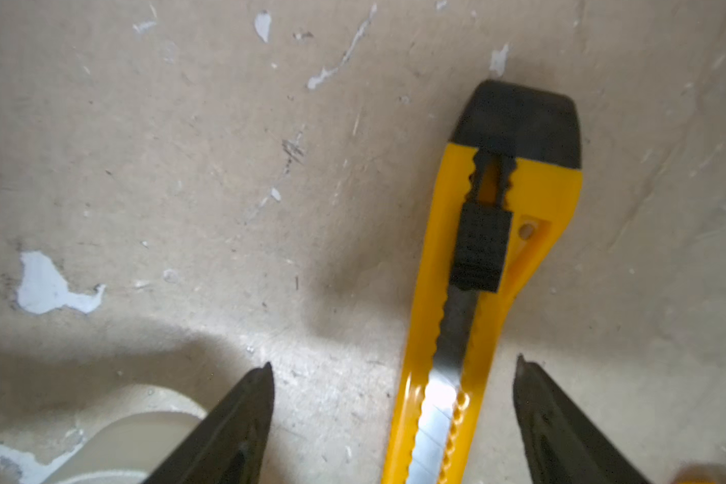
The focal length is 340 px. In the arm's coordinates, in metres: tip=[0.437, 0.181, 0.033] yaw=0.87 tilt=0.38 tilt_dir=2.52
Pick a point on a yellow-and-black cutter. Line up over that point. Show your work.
Yellow-and-black cutter: pixel (507, 185)
Going straight down, the gripper lands at: (394, 366)
Gap right in the image: about 0.031 m
Gap up in the image: about 0.052 m
Image right, in the arm's axes = (cos(yaw), sin(yaw)) = (cos(0.87), sin(0.87)) = (0.645, 0.764)
Image up, in the arm's axes = (-sin(yaw), cos(yaw)) = (-0.764, 0.645)
Move = gap right * image right + gap up * image up = 0.031 * (0.645, 0.764) + 0.052 * (-0.764, 0.645) = (-0.020, 0.057) m
Target = tip + move = (0.437, 0.181) + (-0.020, 0.057) = (0.417, 0.238) m
Distance to move = sqrt((-0.020)^2 + 0.057^2) = 0.060 m
Lined up before moving (within 0.02 m)? 0.060 >= 0.02, so no
